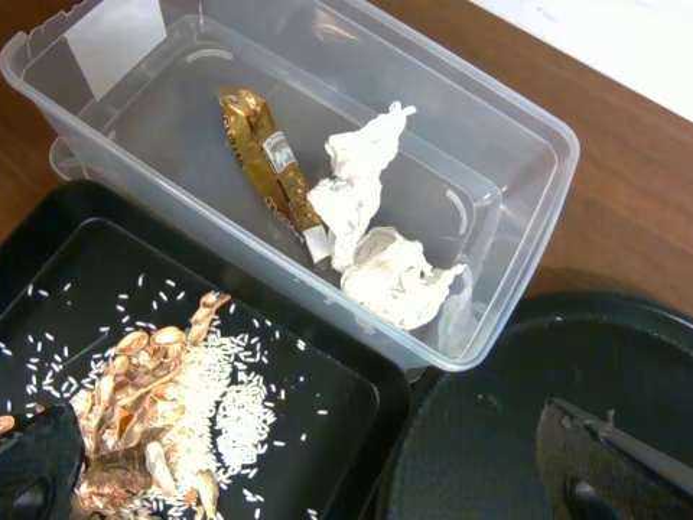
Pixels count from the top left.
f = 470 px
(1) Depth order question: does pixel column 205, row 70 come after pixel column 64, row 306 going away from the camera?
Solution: Yes
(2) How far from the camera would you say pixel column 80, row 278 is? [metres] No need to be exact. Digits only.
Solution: 0.31
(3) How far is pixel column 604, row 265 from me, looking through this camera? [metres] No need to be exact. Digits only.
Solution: 0.41
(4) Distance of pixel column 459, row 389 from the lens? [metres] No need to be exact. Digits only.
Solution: 0.34
